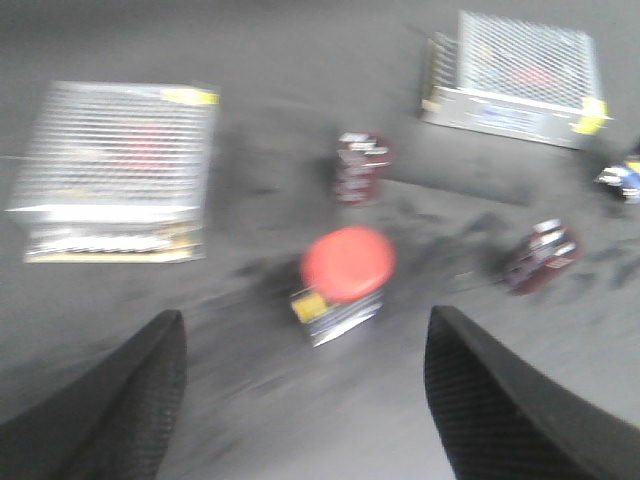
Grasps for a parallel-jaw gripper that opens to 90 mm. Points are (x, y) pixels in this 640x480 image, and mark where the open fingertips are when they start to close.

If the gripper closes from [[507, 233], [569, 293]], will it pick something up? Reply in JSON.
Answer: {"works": true}

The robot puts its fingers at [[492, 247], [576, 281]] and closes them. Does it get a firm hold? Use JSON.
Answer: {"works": true}

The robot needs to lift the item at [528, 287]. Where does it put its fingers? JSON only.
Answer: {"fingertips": [[502, 239], [566, 291]]}

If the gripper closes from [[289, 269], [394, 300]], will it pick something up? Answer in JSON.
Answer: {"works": true}

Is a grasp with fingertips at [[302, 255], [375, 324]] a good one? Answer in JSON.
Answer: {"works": true}

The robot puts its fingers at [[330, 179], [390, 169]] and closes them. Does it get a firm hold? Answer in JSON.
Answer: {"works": true}

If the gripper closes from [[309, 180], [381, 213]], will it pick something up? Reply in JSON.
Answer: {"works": false, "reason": "slips"}

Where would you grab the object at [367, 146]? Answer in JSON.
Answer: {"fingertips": [[323, 166], [396, 183]]}

